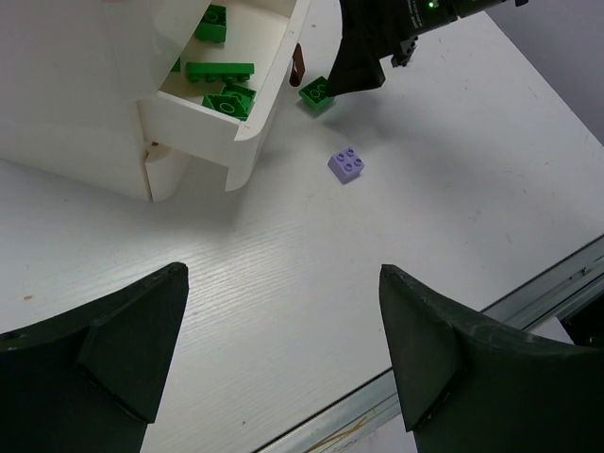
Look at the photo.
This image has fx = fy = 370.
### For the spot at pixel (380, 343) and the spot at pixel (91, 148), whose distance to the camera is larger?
The spot at pixel (380, 343).

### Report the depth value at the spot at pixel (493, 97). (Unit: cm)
61.1cm.

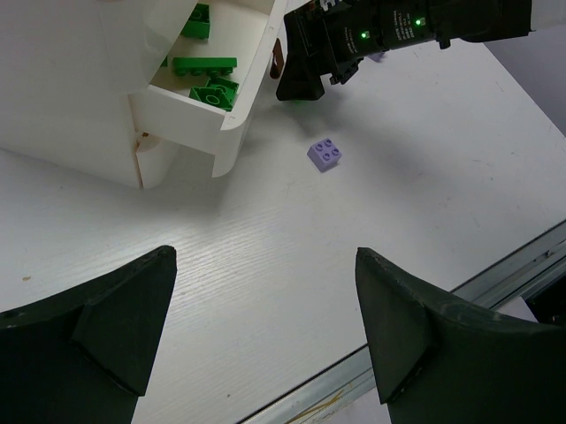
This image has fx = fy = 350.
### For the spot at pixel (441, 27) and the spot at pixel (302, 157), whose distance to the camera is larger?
The spot at pixel (302, 157).

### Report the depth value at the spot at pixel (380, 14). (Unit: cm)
35.2cm.

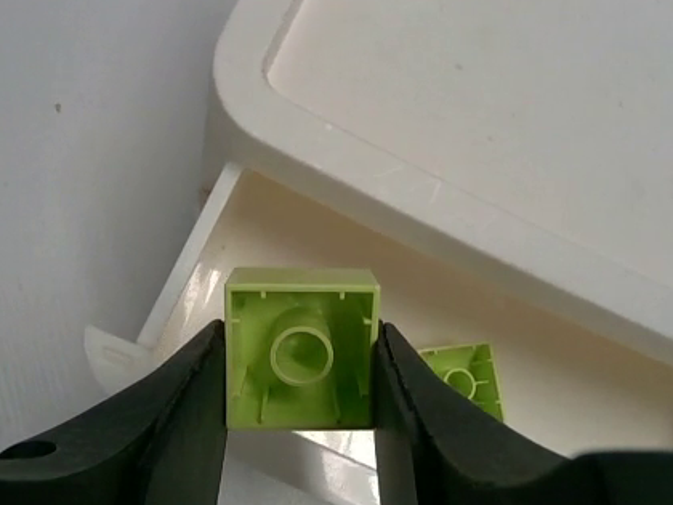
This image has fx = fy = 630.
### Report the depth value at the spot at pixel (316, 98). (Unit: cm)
19.4cm.

